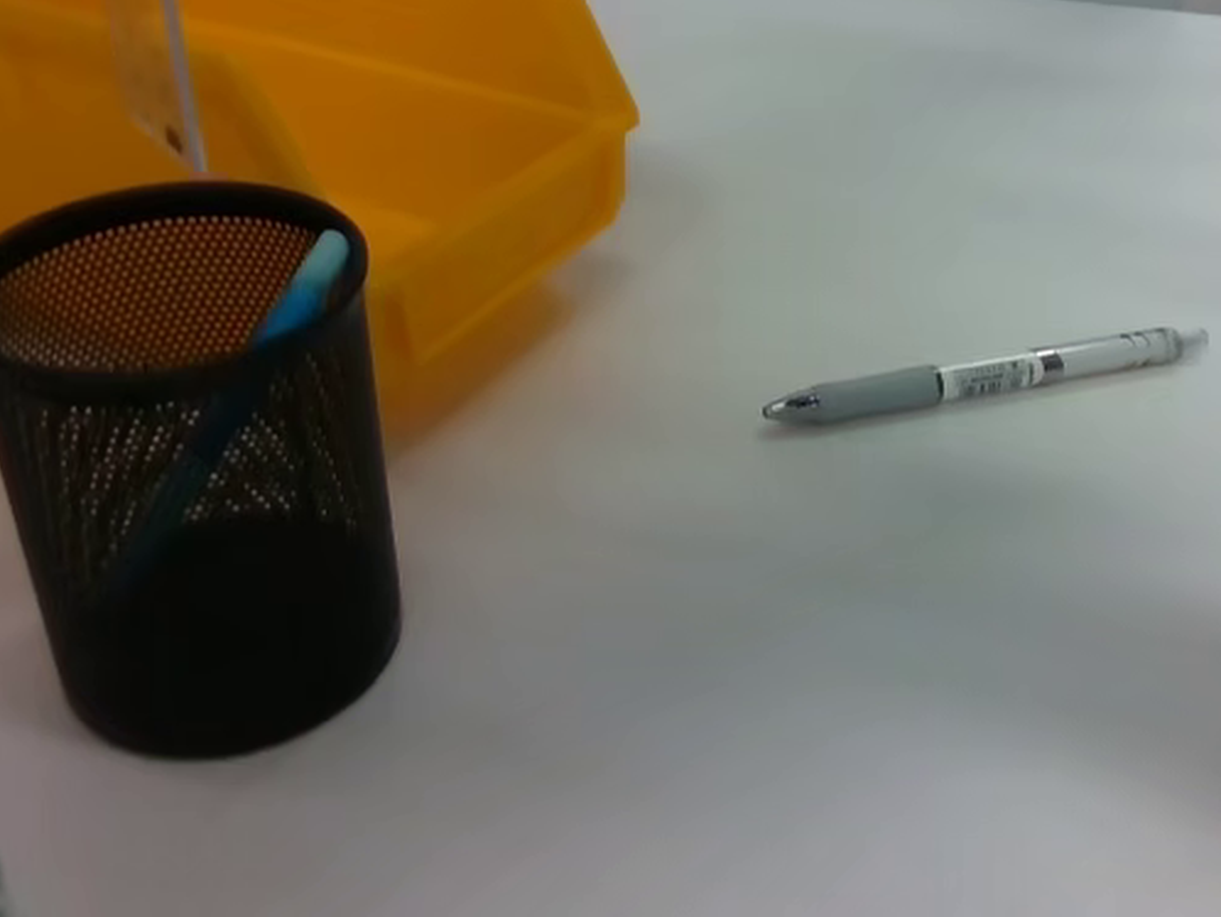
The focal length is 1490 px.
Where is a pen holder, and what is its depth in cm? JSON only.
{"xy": [187, 479], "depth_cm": 30.2}
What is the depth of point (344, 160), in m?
0.549
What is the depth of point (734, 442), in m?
0.443
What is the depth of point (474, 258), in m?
0.432
